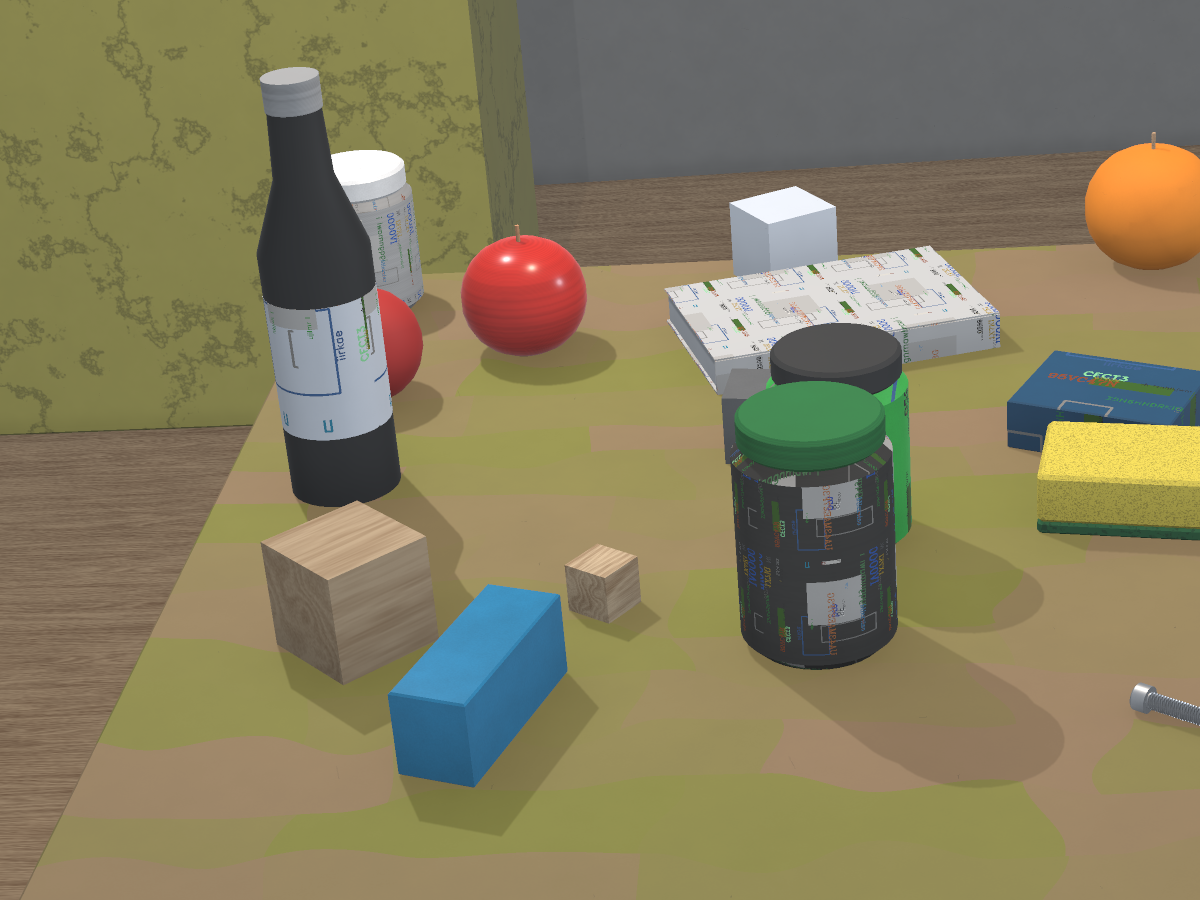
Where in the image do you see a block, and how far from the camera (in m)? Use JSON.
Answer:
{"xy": [782, 231], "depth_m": 1.471}

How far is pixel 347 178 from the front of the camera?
4.809 feet

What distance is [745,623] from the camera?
1.090m

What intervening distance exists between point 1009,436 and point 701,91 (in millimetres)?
3086

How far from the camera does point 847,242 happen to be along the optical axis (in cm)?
398.7

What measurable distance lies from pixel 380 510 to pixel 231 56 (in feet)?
6.922

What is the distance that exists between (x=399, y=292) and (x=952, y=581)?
1.610 ft

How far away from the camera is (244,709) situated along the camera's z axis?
1.089 metres

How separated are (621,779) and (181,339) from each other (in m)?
2.534

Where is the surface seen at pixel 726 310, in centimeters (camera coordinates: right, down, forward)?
(7.6, -8.4, 141.5)

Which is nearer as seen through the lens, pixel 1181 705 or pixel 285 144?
pixel 1181 705

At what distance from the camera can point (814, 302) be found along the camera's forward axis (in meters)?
1.416

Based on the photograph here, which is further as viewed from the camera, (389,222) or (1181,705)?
(389,222)

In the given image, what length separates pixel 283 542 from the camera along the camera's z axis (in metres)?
1.114

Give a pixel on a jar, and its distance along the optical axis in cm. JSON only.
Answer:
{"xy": [814, 524], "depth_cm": 104.0}

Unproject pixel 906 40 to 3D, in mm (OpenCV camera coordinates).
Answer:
(549, -734, 4225)

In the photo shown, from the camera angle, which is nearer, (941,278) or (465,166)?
(941,278)

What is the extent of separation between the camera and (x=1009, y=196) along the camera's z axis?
4123 mm

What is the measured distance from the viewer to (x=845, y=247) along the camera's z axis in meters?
3.967
